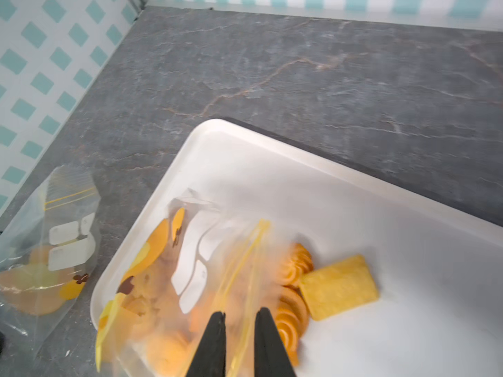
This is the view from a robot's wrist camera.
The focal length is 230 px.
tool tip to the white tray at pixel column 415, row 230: 7.2 inches
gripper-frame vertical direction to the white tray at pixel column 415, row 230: down
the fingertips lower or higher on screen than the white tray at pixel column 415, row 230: lower
